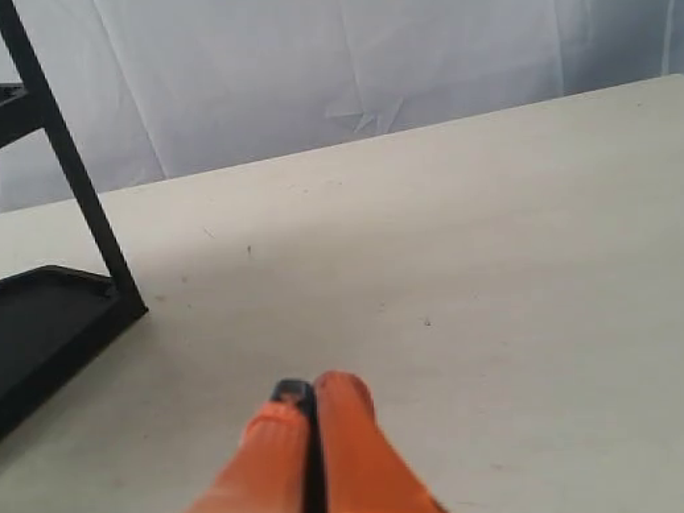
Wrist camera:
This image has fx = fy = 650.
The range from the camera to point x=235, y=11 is 663mm.
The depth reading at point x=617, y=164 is 530mm.
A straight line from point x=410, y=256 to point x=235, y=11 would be 350mm long.
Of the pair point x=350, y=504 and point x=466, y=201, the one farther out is point x=466, y=201.
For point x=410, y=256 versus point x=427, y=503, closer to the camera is point x=427, y=503.
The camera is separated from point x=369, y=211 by 546mm.
